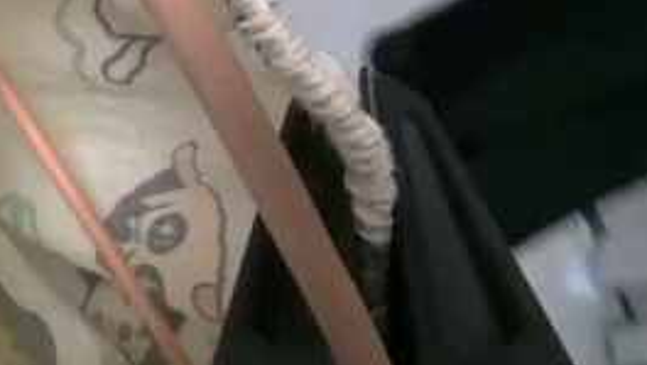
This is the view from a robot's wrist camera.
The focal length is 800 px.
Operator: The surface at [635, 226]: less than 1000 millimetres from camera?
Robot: no
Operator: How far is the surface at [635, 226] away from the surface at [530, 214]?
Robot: Close to 1042 millimetres.
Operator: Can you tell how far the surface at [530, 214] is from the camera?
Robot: Its depth is about 501 millimetres.
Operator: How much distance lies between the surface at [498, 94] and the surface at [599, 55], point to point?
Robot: Around 92 millimetres, point to point.
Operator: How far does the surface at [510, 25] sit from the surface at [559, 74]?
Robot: Roughly 122 millimetres in a straight line.
